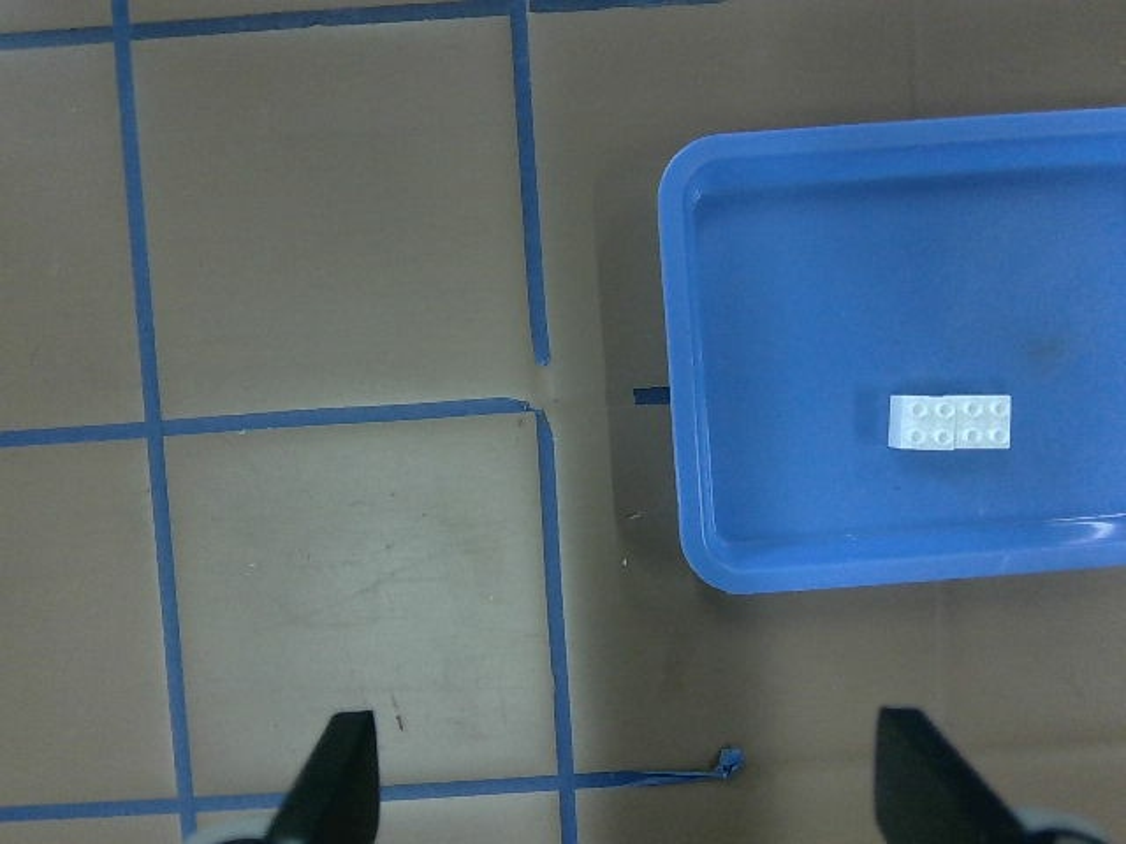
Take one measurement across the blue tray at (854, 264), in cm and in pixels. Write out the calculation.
Real size ≈ 26.3 cm
Opposite edges: (889, 123), (919, 579)
Size in the image = √((919 − 889)² + (579 − 123)²) = 457 px
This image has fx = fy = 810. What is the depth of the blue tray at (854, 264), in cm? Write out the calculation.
Distance from the camera = focal length × real size ÷ size in the image = 810 × 26.3 ÷ 457 = 46.6 cm
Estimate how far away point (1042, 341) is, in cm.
49.9
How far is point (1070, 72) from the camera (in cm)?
49.2
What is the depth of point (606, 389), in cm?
50.3
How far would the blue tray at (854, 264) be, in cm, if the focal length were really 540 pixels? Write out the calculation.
Distance from the camera = focal length × real size ÷ size in the image = 540 × 26.3 ÷ 457 = 31.1 cm
